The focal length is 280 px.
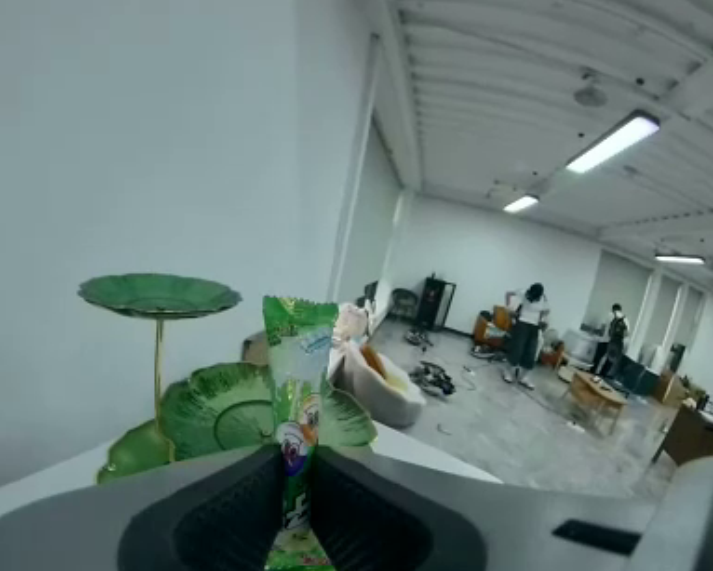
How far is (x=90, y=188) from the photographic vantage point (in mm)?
315

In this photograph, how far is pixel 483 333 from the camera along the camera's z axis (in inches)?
197.87

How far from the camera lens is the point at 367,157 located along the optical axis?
2.549 m

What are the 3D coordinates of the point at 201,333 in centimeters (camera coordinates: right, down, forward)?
(-41.3, 12.9, 67.2)

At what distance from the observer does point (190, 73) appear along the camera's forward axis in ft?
1.448

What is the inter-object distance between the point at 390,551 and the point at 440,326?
5.800 meters

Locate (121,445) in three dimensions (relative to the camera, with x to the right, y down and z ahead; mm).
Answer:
(-300, 212, 252)

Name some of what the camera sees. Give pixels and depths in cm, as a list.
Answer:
- green packet (296, 393): 10.0 cm
- leaf dish (218, 411): 24.1 cm

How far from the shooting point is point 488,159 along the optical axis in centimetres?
346.9

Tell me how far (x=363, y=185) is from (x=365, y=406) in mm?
1971

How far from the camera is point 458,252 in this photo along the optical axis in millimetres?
5376

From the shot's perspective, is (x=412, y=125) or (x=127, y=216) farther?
(x=412, y=125)

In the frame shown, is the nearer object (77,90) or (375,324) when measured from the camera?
(77,90)

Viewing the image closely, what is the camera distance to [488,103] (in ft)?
7.578

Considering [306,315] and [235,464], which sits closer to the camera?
[235,464]

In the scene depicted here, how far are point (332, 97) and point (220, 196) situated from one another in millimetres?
821

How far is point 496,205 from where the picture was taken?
487.8 cm

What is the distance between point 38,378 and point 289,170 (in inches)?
36.18
